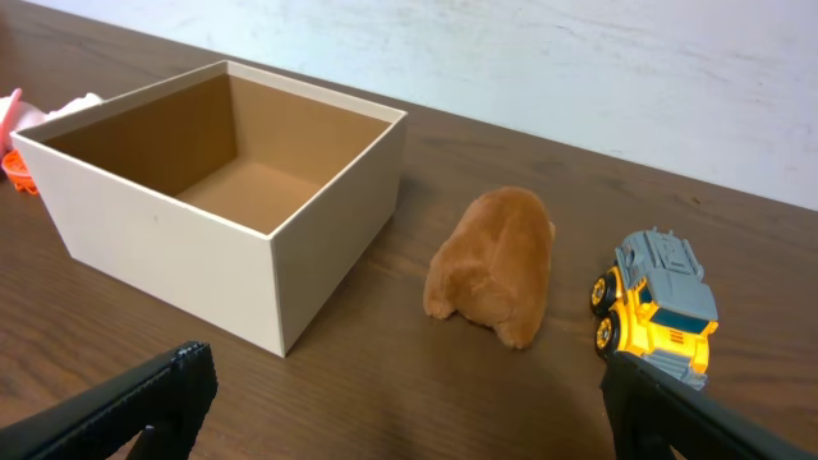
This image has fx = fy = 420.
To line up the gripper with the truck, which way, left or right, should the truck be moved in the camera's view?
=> left
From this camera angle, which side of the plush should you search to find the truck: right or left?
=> right
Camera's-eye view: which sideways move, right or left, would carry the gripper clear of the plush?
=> left
